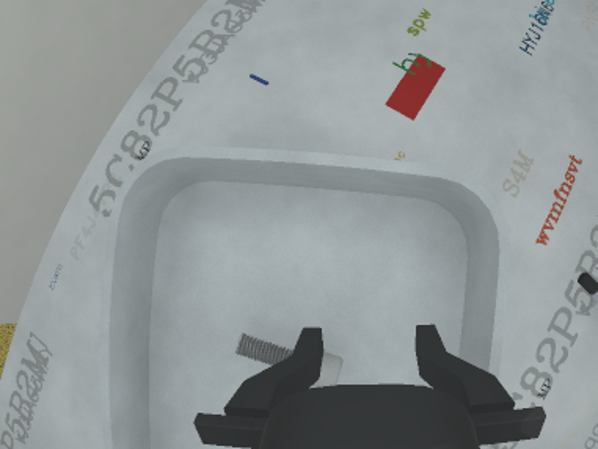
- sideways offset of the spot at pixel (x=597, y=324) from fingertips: 14.5 centimetres to the right
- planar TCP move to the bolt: 4.4 centimetres to the left, 1.3 centimetres down
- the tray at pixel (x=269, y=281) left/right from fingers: 5.2 centimetres to the left
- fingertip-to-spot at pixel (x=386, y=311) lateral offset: 1.0 centimetres to the right
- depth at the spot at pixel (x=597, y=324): 21.4 centimetres
